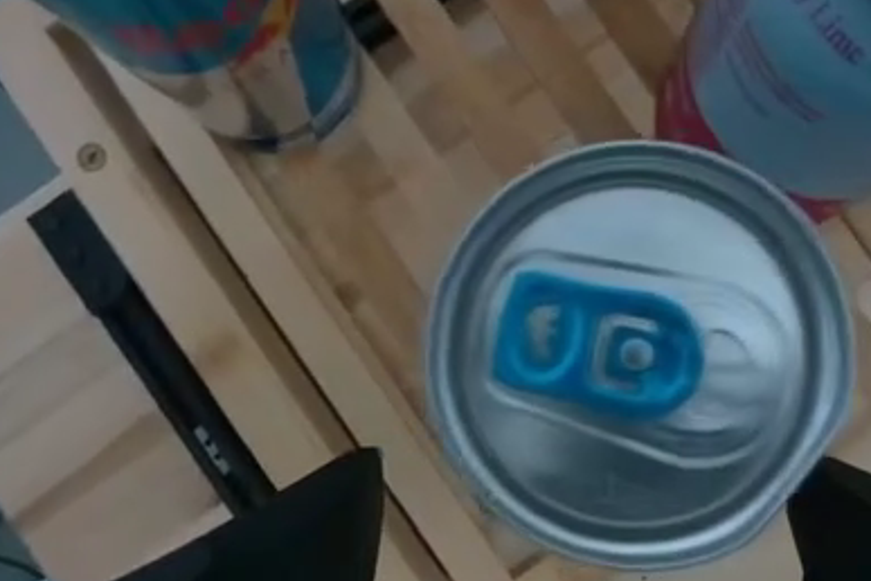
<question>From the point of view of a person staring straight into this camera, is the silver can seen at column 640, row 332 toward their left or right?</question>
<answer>Left.</answer>
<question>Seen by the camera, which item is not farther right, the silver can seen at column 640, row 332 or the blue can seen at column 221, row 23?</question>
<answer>The blue can.</answer>
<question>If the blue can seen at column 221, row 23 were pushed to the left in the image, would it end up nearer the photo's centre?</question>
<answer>No.</answer>
